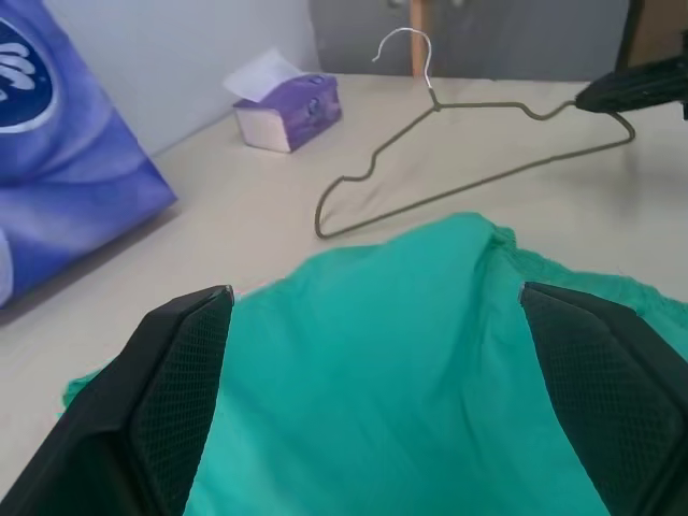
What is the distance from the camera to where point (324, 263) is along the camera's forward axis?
1.055ft

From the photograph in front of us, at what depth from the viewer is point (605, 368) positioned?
0.07 m

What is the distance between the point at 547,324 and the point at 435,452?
0.477 ft

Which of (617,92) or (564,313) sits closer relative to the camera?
(564,313)

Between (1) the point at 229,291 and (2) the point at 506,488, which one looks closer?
(1) the point at 229,291

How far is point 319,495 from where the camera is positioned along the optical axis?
0.20m

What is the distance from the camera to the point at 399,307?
276 mm

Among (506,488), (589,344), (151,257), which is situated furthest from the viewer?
(151,257)

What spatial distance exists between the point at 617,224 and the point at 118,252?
0.46 meters

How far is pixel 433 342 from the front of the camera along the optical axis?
254 millimetres

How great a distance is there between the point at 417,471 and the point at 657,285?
210mm

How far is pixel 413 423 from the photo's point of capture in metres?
0.23

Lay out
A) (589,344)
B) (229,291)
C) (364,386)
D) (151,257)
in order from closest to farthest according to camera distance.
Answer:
(589,344), (229,291), (364,386), (151,257)

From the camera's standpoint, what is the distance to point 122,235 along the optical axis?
1.478 ft

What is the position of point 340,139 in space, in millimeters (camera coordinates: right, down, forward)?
(-3, -159, 558)

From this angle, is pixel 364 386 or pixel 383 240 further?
pixel 383 240

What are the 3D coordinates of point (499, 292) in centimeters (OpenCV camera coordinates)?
(9.7, 2.0, 26.3)

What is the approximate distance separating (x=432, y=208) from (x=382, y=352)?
181 millimetres

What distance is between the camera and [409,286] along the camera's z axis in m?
0.28

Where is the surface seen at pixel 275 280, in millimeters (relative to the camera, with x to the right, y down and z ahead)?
(-56, 16, 356)

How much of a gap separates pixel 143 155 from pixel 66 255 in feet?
0.40

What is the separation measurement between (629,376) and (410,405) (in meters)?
0.18

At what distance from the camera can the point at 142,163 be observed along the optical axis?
423 mm
